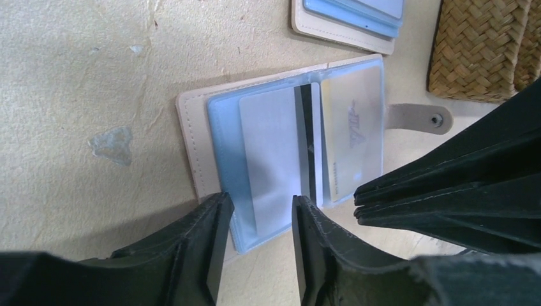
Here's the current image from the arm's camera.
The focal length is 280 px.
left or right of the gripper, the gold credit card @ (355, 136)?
right
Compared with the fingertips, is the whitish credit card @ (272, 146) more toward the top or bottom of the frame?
top
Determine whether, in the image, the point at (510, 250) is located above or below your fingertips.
below
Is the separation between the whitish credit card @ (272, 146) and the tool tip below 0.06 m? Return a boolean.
true
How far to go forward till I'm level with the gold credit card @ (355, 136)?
6.1 cm
